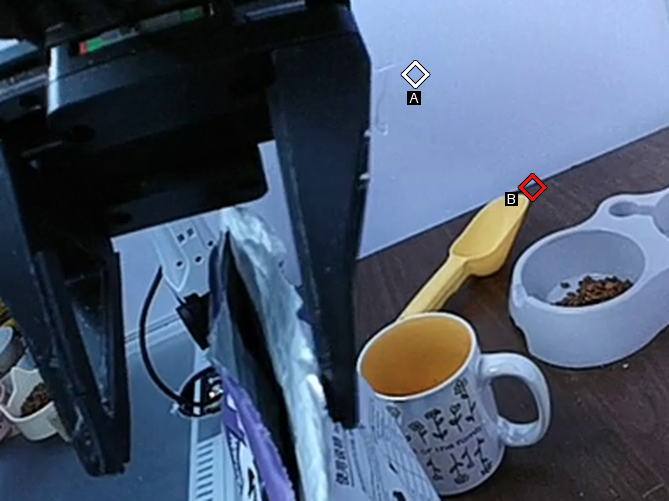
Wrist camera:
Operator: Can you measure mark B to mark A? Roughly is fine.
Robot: 22 cm
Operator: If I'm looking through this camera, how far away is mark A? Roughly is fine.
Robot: 76 cm
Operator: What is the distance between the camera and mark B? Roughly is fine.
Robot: 79 cm
